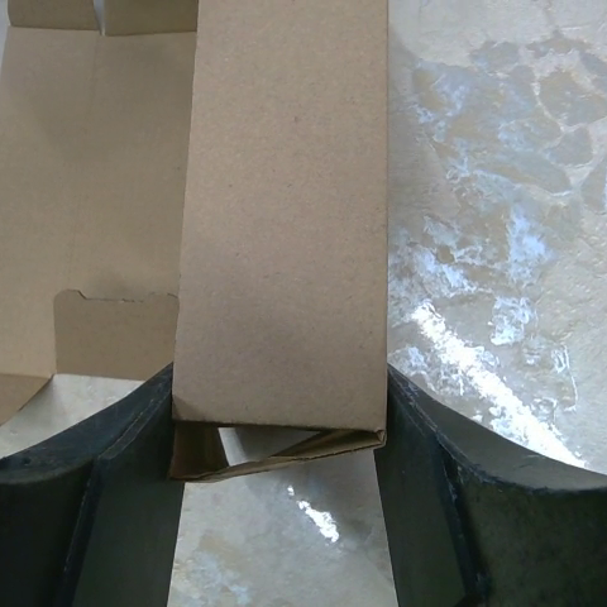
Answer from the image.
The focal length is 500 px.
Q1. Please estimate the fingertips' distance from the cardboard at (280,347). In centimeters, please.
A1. 3.8 centimetres.

